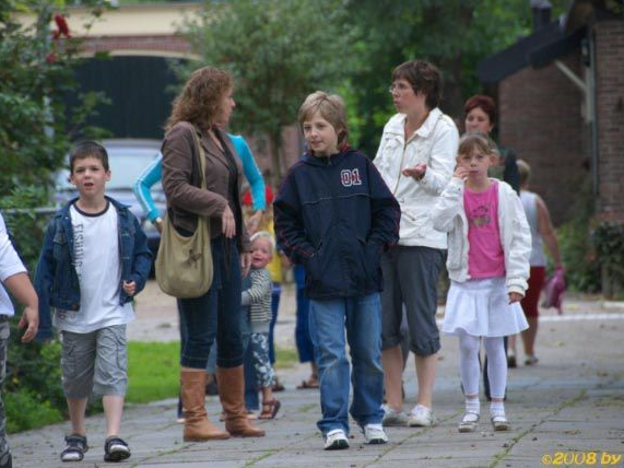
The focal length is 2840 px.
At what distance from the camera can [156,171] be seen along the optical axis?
16.4 meters

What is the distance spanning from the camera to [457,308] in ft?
51.2

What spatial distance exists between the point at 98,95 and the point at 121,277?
286 inches

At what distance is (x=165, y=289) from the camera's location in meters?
14.8

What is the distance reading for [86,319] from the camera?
1440cm

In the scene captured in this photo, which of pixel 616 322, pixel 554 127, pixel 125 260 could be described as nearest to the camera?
pixel 125 260

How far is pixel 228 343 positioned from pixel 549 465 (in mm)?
3925

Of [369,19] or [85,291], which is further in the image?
[369,19]

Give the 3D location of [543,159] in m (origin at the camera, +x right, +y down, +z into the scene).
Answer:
(4.97, -1.61, 61.00)

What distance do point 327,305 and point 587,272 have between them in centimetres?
2507

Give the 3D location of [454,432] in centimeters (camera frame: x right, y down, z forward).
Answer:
(75, 104, 1495)

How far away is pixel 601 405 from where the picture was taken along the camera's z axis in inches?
678

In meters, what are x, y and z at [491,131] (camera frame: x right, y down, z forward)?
(1.21, -0.69, 19.17)

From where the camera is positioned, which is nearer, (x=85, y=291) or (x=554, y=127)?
(x=85, y=291)

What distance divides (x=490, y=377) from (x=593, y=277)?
2347cm

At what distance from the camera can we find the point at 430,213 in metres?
15.8

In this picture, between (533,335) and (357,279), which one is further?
(533,335)

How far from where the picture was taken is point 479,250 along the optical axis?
51.3 ft

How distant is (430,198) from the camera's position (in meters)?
15.9

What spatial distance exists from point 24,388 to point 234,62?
30862mm

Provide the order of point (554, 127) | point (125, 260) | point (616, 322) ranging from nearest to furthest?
point (125, 260) < point (616, 322) < point (554, 127)

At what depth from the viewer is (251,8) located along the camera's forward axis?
166 ft

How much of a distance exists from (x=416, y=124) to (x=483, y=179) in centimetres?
61
